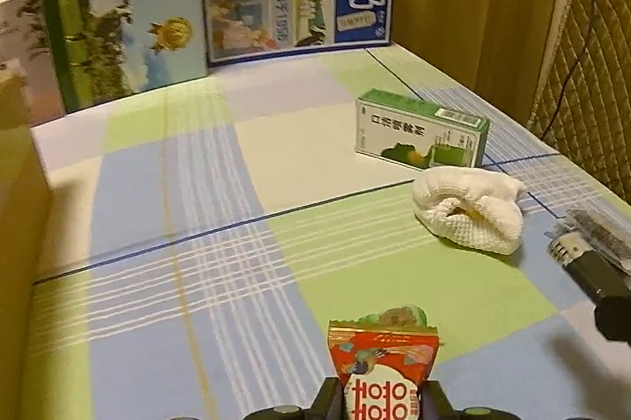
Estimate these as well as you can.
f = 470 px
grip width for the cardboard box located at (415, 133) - 6.0 centimeters.
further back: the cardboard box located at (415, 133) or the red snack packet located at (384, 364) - The cardboard box.
